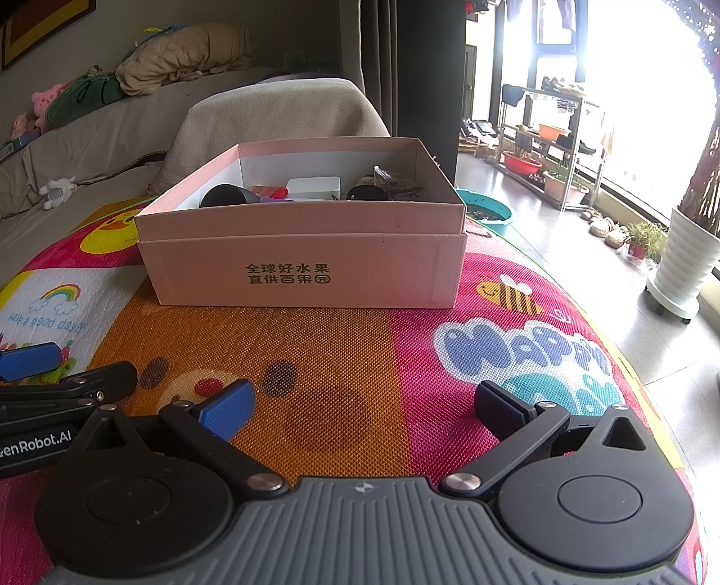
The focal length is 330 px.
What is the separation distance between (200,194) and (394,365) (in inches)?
8.19

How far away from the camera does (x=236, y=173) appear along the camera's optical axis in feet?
1.031

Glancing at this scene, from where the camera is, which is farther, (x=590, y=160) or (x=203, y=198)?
(x=590, y=160)

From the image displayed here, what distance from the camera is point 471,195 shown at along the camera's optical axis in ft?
4.741

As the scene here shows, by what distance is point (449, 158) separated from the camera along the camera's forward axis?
983 millimetres

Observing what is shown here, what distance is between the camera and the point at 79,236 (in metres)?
0.302

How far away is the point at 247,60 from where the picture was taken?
2.611ft

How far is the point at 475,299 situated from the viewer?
0.208 meters

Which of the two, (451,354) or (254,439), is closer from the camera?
(254,439)

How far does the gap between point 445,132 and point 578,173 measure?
63.68 inches

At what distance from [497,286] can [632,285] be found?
1.541m

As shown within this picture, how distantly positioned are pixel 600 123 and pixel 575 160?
1.182 ft

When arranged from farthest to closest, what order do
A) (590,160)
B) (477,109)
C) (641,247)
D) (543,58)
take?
(477,109) > (543,58) > (590,160) > (641,247)

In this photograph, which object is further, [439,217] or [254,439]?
[439,217]

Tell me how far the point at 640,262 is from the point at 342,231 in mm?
1886

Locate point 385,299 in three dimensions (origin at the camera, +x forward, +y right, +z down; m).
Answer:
(0.194, 0.013, -0.002)

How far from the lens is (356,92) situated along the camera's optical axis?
1.252ft

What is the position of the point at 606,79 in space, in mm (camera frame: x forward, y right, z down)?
(1428, 1656, -1520)

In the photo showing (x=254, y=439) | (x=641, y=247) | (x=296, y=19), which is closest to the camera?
(x=254, y=439)

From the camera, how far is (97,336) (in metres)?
0.178

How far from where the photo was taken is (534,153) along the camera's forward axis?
2236 mm

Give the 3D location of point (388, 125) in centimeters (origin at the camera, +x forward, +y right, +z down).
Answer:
(74.8, 6.1, -44.0)

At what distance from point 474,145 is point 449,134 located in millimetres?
2258
